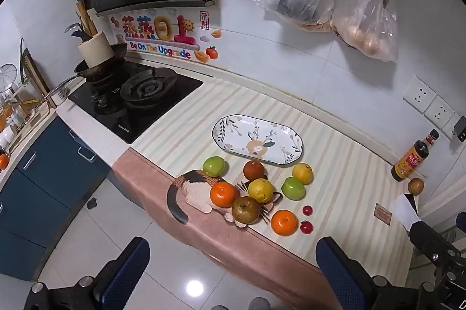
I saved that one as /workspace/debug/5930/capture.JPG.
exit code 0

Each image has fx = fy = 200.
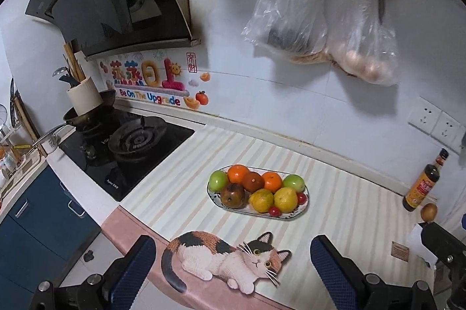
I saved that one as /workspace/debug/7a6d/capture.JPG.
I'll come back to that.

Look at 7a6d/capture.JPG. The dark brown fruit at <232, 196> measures 6.9 centimeters across.
